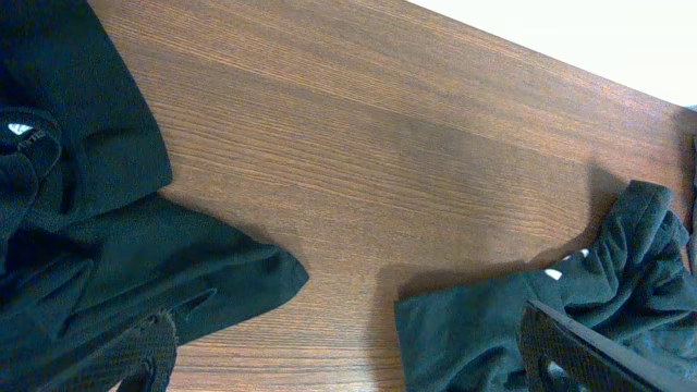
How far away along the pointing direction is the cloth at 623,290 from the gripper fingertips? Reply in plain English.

Projected onto the approach axis, the distance from the fingertips to the cloth at 623,290 comes to 23.9 cm.

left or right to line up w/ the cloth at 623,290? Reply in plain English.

Measured against the claw, the cloth at 623,290 lies right.

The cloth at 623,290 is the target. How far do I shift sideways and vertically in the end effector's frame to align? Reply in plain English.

The alignment correction needed for the cloth at 623,290 in gripper coordinates is 31.0 cm to the right and 19.7 cm down.

